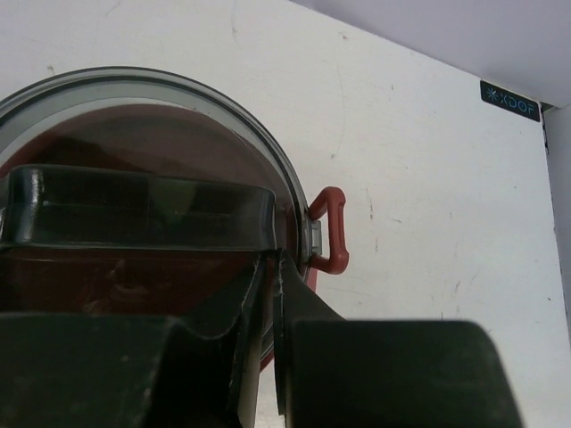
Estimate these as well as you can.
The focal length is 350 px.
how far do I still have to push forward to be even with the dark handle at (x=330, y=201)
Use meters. 0.017 meters
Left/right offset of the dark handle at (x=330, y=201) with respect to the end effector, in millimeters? right 25 millimeters
